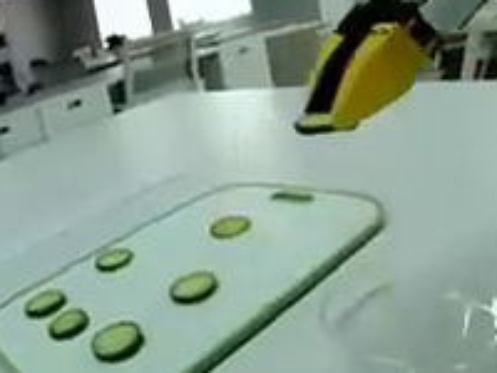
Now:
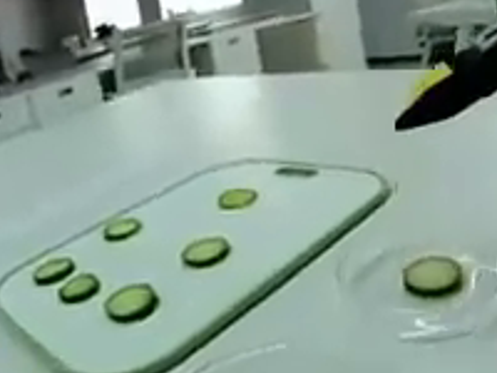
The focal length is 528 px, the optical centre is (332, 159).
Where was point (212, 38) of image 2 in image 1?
[221, 48]
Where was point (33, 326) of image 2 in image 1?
[22, 362]
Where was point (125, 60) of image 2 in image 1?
[135, 71]
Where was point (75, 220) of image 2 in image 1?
[70, 247]
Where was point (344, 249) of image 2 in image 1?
[333, 286]
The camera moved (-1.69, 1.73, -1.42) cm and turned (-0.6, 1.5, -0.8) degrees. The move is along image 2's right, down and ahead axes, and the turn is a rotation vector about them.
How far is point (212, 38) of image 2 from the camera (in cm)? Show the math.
Match in image 1: (221, 48)
Lens distortion: too large to triangulate
Estimated depth ≈ 332.7 cm
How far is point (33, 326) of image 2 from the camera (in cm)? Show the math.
Match in image 1: (22, 362)
Lens distortion: too large to triangulate
Estimated depth ≈ 27.9 cm
